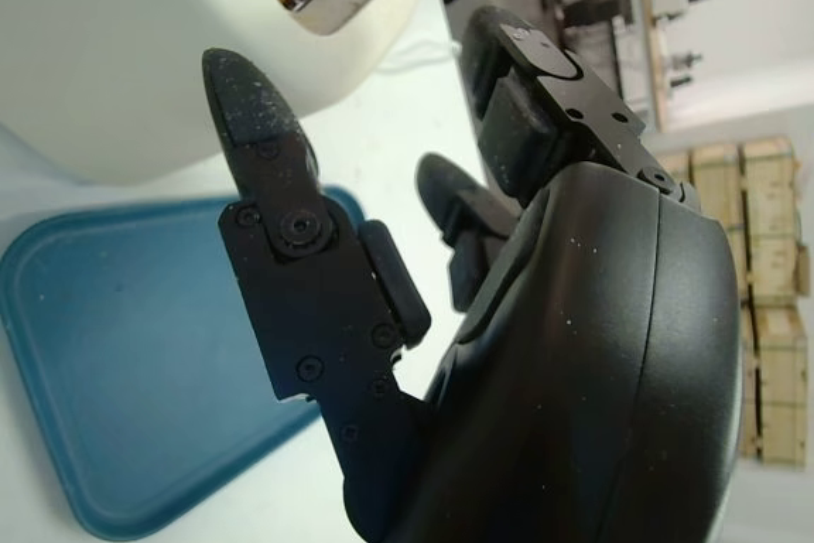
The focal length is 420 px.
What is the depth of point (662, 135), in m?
3.02
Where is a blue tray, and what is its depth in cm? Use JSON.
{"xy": [129, 354], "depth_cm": 20.2}
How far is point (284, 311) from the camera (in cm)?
7.4
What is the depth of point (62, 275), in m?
0.18
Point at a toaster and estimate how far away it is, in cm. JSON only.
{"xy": [156, 43], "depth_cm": 11.6}
